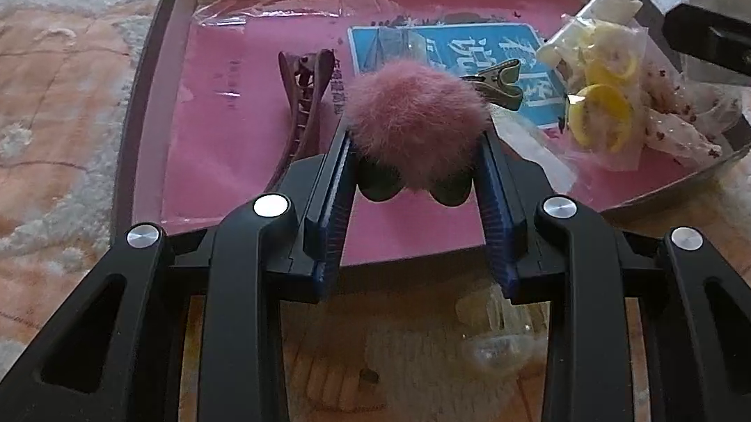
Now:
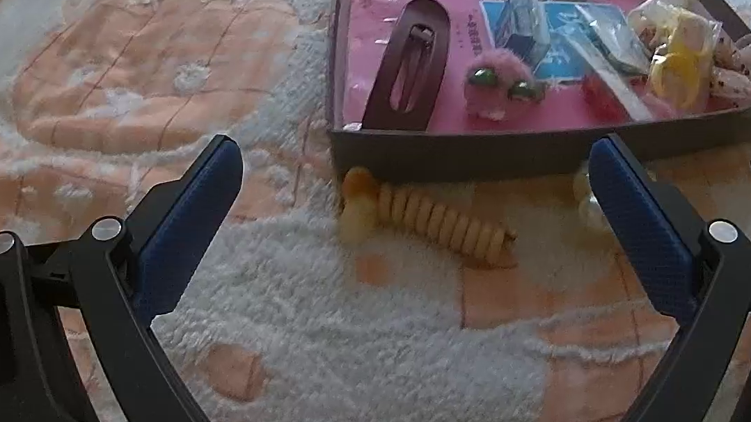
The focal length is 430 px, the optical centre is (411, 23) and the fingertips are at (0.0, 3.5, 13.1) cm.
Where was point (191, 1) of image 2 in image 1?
[25, 38]
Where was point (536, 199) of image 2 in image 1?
[409, 322]
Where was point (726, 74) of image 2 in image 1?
[668, 122]
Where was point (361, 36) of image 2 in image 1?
[193, 85]
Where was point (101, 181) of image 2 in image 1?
out of view
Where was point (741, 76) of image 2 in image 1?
[686, 124]
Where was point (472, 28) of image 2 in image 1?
[335, 68]
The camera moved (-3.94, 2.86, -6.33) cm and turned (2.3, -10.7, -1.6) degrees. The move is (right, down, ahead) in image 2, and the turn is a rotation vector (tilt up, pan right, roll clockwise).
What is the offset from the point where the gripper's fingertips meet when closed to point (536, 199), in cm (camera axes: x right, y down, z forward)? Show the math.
In image 1: (409, 322)
Lens distortion: too large to triangulate
Depth by eye ≈ 18.6 cm
Right of the camera ≈ 5.9 cm
Down from the camera ≈ 8.4 cm
Offset = (right, down, depth) − fingertips = (5.9, 8.4, 18.6) − (0.0, 3.5, 13.1) = (5.9, 4.9, 5.5) cm
Between the fingers? no
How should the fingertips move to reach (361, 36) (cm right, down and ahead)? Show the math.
In image 1: (193, 85)
Lens distortion: too large to triangulate
Depth by eye ≈ 27.1 cm
Right of the camera = (x − centre x) × depth / focal length = (361 − 411) × 27.1 / 430 = -3.2 cm
Down from the camera = (y − centre y) × depth / focal length = (36 − 23) × 27.1 / 430 = 0.8 cm
Offset = (right, down, depth) − fingertips = (-3.2, 0.8, 27.1) − (0.0, 3.5, 13.1) = (-3.2, -2.7, 14.0) cm
Between the fingers? no
